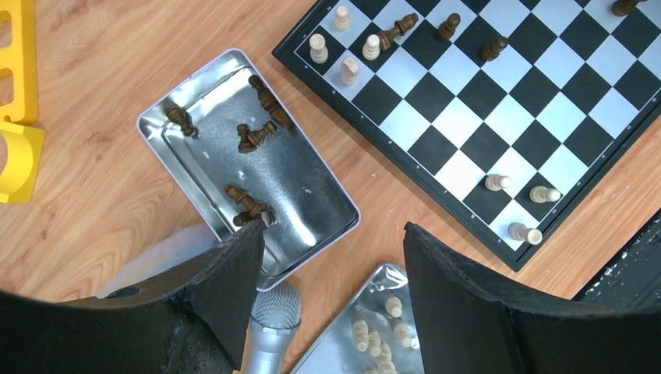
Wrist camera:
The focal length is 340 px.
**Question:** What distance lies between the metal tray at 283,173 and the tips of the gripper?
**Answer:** 19.9 centimeters

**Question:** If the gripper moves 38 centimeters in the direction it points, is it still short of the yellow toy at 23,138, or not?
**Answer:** no

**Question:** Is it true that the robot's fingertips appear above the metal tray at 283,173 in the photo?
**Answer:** no

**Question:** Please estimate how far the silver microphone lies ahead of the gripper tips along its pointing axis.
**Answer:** 2.8 centimeters

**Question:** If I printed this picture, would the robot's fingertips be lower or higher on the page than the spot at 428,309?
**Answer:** higher

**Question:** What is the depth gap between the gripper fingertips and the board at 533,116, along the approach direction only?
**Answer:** 17.6 centimeters

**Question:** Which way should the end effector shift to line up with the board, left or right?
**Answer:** right

